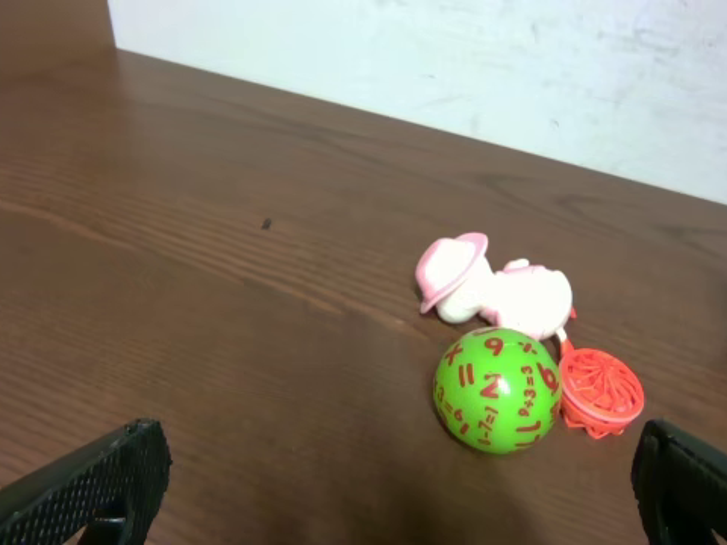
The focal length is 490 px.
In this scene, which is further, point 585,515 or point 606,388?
point 606,388

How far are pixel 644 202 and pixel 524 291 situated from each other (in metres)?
0.299

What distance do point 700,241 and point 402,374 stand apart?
0.367 metres

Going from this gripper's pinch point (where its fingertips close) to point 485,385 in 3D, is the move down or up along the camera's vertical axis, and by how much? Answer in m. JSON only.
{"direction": "down", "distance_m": 0.020}

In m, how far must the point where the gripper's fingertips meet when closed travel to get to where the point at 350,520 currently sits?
0.163

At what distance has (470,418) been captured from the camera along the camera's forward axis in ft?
0.776

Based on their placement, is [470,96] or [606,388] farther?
[470,96]

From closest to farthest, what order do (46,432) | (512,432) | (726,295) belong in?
(512,432), (46,432), (726,295)

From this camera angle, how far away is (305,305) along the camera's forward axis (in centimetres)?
34.1

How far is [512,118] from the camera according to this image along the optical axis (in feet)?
1.841

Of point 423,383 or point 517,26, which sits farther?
point 517,26

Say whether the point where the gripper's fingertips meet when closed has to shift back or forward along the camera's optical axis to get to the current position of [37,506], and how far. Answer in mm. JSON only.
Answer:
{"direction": "back", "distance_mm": 28}

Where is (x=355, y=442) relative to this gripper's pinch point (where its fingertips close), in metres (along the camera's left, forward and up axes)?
(0.009, 0.170, -0.058)

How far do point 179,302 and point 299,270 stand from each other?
8.6 centimetres

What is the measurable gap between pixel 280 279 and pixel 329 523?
17.6 centimetres

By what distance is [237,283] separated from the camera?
13.78 inches

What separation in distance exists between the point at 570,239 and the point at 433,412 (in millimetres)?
246

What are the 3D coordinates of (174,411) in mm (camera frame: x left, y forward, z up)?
(101, 268, -74)

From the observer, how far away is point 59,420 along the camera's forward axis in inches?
10.16

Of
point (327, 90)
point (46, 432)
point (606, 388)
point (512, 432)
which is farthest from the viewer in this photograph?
point (327, 90)

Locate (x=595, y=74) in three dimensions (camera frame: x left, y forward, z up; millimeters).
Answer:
(-247, 505, 210)

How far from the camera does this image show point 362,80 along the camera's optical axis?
593 millimetres

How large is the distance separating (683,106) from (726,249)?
0.512 ft

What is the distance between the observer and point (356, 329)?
1.080 ft

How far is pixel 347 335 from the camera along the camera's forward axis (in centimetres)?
32.4

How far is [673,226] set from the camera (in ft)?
1.599

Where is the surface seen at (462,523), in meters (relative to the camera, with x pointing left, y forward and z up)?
(-0.049, 0.238, -0.123)
